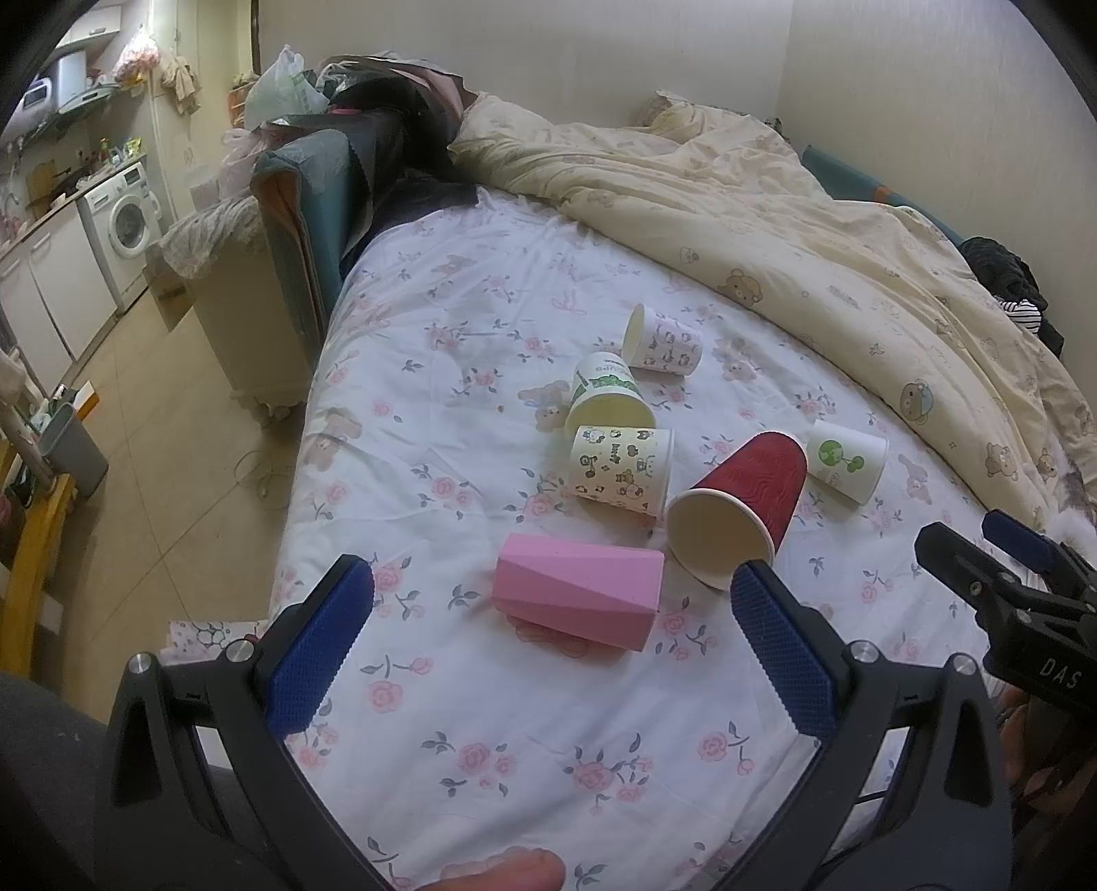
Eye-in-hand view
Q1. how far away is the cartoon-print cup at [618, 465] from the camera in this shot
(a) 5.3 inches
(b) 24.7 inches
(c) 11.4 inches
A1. c

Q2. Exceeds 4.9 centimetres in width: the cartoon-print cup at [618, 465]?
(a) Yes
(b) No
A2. a

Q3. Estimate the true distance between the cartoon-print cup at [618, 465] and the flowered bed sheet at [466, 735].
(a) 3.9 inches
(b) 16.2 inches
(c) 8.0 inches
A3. c

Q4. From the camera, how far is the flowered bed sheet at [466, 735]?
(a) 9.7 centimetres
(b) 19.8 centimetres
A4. b

